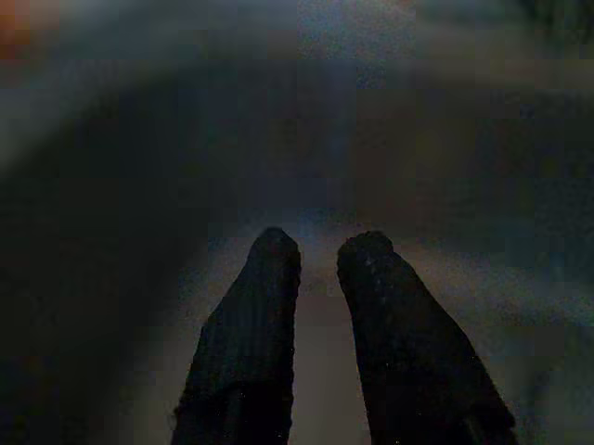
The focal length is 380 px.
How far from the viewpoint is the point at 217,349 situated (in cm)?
6.2

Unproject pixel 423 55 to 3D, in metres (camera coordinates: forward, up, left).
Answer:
(0.222, 0.099, -0.079)

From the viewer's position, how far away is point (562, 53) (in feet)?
0.744

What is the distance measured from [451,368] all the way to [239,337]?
3.4 cm

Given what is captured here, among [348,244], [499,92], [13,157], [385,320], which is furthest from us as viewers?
[499,92]

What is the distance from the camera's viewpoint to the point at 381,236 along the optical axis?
0.096m

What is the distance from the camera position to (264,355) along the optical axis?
0.061 metres

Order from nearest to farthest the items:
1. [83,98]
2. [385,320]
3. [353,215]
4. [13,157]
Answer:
[385,320] → [13,157] → [83,98] → [353,215]

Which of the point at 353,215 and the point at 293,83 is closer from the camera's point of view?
the point at 293,83

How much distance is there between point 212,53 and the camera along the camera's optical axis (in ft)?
0.644

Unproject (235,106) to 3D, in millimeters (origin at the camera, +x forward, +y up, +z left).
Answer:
(204, 63, 32)

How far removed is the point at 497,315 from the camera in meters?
0.303

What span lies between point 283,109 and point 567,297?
0.274 metres

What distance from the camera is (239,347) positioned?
0.201ft

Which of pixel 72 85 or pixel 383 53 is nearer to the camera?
pixel 72 85

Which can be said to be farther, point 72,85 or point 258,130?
point 258,130

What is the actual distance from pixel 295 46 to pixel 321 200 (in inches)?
4.31

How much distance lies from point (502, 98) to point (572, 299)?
191mm

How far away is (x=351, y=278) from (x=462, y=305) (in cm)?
26.1

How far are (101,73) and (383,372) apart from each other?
17.0 cm

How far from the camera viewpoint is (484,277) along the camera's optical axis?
0.304m

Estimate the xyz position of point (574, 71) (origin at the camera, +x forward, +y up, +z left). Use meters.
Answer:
(0.219, 0.088, -0.168)

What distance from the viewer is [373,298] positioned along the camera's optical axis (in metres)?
0.072
